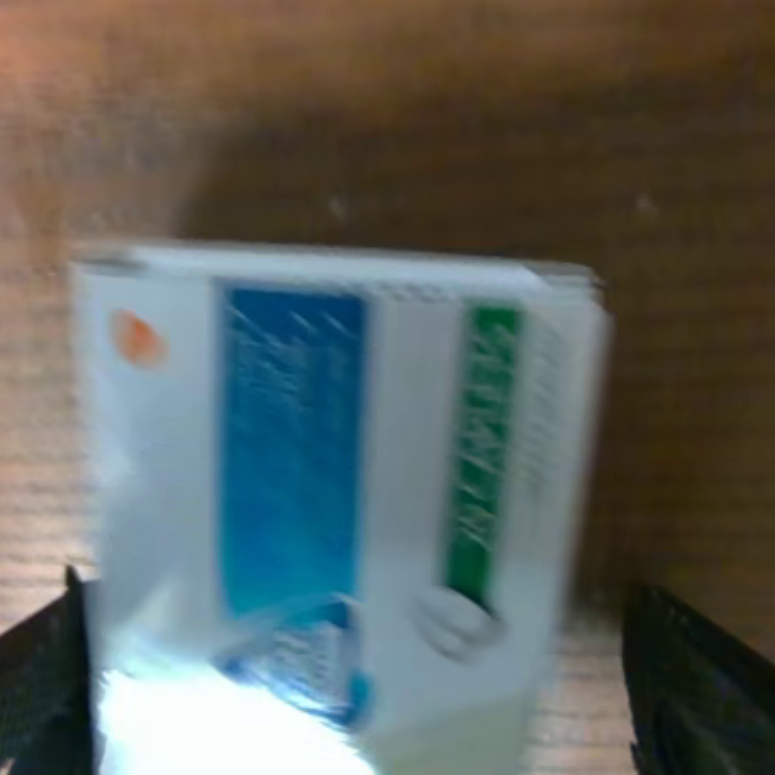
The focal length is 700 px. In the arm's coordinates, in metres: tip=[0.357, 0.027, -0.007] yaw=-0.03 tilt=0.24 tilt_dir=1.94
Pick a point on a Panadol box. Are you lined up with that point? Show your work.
Panadol box: pixel (341, 395)
Where the gripper would land: (368, 640)
Gap right in the picture ≈ 0.000 m
Gap up in the picture ≈ 0.039 m
Picture right, in the arm's axes = (cos(yaw), sin(yaw)) = (cos(-0.03), sin(-0.03)) = (1.000, -0.030)
Picture up, in the arm's axes = (-sin(yaw), cos(yaw)) = (0.030, 1.000)
Move = gap right × picture right + gap up × picture up = 0.000 × (1.000, -0.030) + 0.039 × (0.030, 1.000) = (0.001, 0.039) m
New position = tip + move = (0.357, 0.027) + (0.001, 0.039) = (0.358, 0.066) m
Distance to move = √(0.001² + 0.039²) = 0.039 m
Lined up (within 0.02 m)? 0.039 ≥ 0.02, so no
